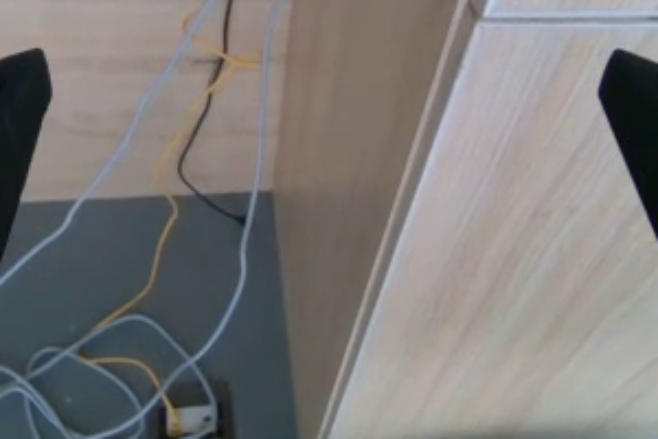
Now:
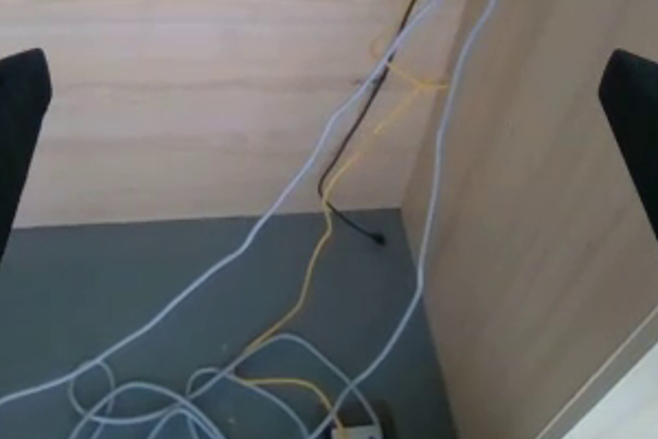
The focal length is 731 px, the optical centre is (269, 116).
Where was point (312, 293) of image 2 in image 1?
[168, 274]
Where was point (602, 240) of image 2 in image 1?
[347, 214]
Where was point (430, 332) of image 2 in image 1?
[284, 313]
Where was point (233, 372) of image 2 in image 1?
[76, 351]
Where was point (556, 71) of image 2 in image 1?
[326, 45]
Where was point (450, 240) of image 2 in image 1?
[289, 222]
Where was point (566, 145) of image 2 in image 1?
[332, 120]
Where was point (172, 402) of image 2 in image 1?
[9, 381]
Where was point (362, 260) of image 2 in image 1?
[214, 241]
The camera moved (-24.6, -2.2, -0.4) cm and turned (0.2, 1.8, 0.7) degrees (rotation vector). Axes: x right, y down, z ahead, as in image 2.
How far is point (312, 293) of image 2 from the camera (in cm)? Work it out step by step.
In image 1: (168, 274)
Lens distortion: small
Without the rotation = (168, 274) rotated by (-0.2, -1.8, -0.7) degrees = (146, 279)
Parallax in x = 146 - 312 = -166 px
Pixels from centre = 146 - 269 = -123 px
Depth = (focal length * move right - pixels from centre * move ahead) / parallax = (731 * (-24.6) - (-123) * (-0.4)) / (-166) = (-17982.6 - 49.2) / (-166) = -18031.8 / (-166) = 108.6 cm
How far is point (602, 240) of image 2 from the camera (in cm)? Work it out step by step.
In image 1: (347, 214)
Lens distortion: small
Without the rotation = (347, 214) rotated by (-0.2, -1.8, -0.7) degrees = (325, 215)
Parallax in x = 325 - 602 = -277 px
Pixels from centre = 325 - 269 = 56 px
Depth = (focal length * move right - pixels from centre * move ahead) / parallax = (731 * (-24.6) - 56 * (-0.4)) / (-277) = (-17982.6 - (-22.4)) / (-277) = -17960.2 / (-277) = 64.8 cm
